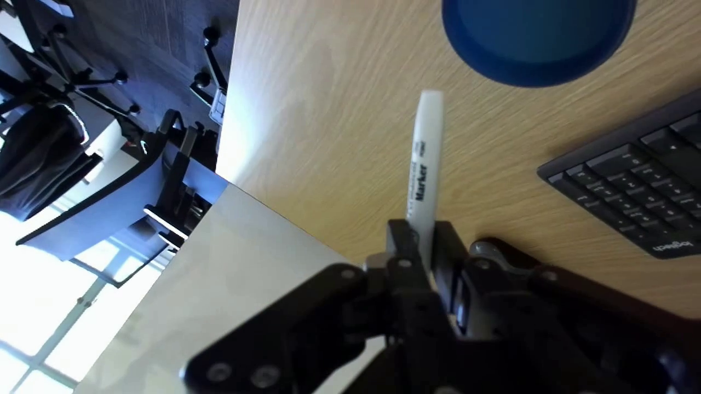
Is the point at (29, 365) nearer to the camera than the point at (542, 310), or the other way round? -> the point at (542, 310)
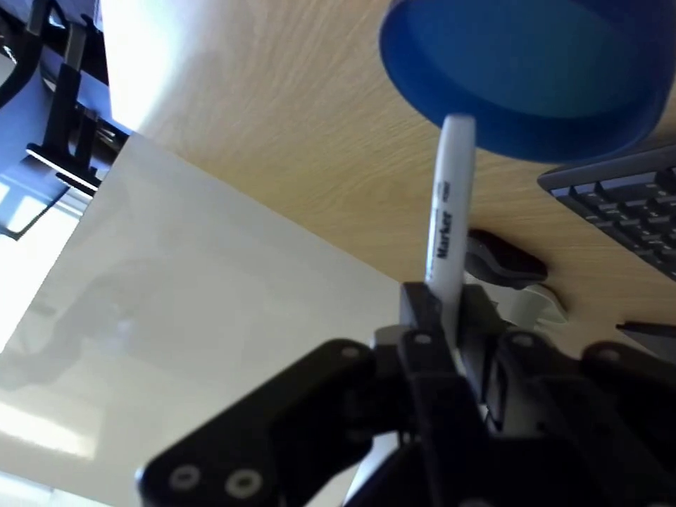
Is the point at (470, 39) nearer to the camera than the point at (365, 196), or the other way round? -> the point at (470, 39)
